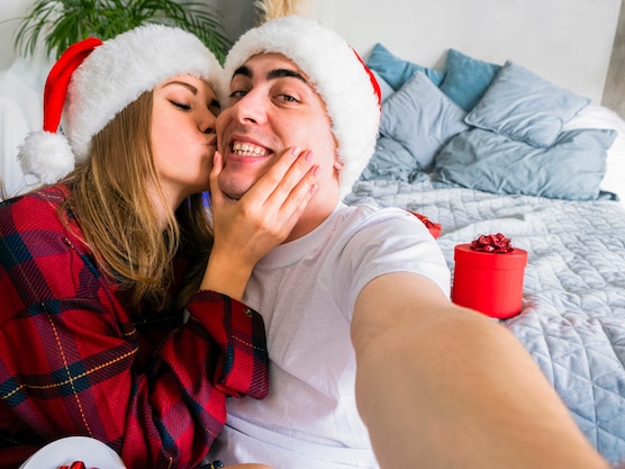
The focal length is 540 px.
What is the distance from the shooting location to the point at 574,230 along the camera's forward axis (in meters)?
2.18

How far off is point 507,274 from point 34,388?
108 cm

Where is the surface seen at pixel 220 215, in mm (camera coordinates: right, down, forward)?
(-171, -36, 1008)

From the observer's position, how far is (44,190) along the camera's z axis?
3.22ft

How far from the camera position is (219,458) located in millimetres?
919

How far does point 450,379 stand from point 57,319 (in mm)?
646

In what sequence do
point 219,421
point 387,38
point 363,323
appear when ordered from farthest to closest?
1. point 387,38
2. point 219,421
3. point 363,323

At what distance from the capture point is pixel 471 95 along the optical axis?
10.8ft

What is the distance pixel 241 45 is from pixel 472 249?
2.65 ft

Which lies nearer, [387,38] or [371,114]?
[371,114]

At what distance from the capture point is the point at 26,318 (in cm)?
80

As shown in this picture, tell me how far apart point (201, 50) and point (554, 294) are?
112 centimetres

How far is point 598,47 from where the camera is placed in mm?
3315

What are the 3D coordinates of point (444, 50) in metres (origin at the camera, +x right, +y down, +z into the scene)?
(0.86, -1.20, 3.52)

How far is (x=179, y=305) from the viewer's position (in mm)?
1158

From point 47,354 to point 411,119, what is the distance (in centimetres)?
260

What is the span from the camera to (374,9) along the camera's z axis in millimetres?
3499

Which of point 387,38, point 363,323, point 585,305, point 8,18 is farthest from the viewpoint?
point 387,38

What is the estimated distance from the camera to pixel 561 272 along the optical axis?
5.57 ft

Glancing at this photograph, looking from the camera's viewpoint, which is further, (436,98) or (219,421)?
(436,98)

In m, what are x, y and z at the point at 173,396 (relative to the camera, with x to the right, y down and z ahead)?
(-0.22, 0.26, 0.86)

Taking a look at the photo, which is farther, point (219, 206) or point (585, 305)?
point (585, 305)

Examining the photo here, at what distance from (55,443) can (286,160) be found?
23.0 inches
